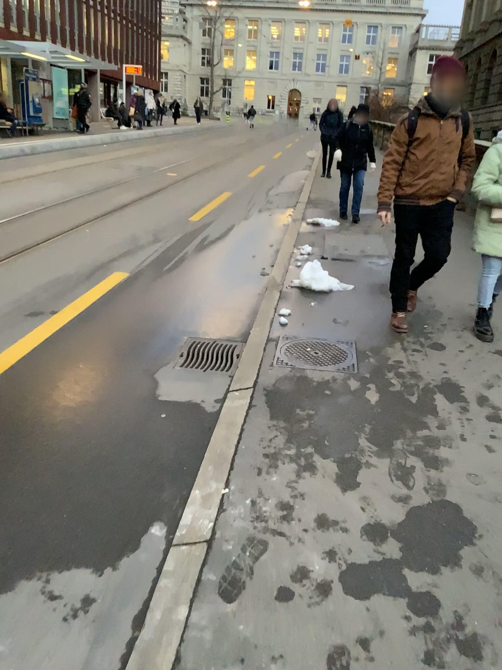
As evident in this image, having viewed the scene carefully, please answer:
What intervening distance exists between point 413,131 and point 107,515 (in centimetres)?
301

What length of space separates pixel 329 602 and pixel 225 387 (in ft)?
5.43

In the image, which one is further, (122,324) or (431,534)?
(122,324)

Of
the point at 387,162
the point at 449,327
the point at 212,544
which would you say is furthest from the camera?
the point at 449,327

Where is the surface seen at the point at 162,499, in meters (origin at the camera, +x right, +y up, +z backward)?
(-0.36, -0.71, -2.29)

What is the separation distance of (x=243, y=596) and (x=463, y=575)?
0.74m

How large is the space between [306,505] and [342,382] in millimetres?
1150

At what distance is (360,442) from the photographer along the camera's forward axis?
2.62 meters

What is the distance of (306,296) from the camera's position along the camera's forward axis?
15.4 feet

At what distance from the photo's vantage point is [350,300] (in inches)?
181

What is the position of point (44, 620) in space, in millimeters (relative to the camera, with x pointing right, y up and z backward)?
(-644, -916, -1743)

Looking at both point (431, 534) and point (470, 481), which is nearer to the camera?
point (431, 534)

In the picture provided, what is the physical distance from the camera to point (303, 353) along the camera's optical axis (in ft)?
11.8

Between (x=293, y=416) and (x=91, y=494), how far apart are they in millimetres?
1052

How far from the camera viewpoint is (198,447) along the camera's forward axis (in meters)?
2.66

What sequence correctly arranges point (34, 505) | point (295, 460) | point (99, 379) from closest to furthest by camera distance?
point (34, 505) → point (295, 460) → point (99, 379)

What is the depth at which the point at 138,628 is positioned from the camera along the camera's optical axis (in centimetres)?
172

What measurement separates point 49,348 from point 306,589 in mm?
2548

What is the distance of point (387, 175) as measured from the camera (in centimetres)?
378

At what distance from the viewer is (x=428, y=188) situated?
3691 millimetres

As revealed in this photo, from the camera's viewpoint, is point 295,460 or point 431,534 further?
point 295,460

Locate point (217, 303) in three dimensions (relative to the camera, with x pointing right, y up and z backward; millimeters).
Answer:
(-279, 203, -4699)

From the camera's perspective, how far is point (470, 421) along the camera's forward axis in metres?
2.81
